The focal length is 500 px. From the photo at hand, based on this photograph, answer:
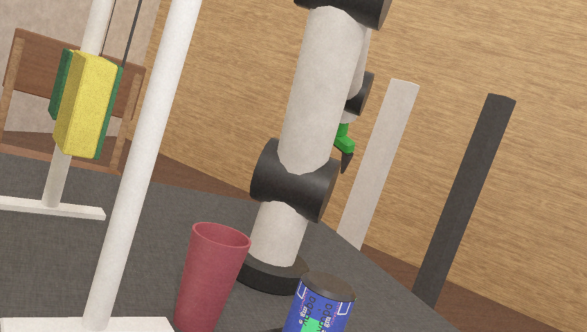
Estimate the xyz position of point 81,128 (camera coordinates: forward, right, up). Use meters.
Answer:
(0.556, -0.236, 0.041)

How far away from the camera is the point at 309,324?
1.426ft

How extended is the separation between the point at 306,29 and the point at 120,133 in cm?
132.4

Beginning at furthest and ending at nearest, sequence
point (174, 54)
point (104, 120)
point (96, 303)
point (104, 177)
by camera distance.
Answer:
point (104, 177) > point (104, 120) > point (96, 303) > point (174, 54)

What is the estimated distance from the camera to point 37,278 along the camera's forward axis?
0.557 metres

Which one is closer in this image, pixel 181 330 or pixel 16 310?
pixel 16 310

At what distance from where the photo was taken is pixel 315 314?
0.432m

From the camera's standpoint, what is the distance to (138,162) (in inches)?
17.69

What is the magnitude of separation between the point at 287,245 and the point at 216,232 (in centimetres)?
17.5

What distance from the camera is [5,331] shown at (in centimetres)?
43.4

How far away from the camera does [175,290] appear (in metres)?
0.634

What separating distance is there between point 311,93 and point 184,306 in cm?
30.1

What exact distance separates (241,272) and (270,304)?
6.5 centimetres

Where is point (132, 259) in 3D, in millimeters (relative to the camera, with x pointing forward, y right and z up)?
(681, -219, -128)

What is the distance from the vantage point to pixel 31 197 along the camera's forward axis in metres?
0.777

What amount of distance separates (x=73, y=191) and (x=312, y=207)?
0.439 meters

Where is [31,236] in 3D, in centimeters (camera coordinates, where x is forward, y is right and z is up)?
(64.9, -34.1, -9.2)

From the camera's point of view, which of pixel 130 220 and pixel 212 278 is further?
pixel 212 278

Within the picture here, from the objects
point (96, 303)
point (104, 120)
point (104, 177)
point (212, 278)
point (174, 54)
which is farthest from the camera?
point (104, 177)

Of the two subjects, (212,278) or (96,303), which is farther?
(212,278)

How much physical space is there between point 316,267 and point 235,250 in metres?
0.389

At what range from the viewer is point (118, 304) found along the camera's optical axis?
1.834 feet

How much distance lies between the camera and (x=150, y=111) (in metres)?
0.442
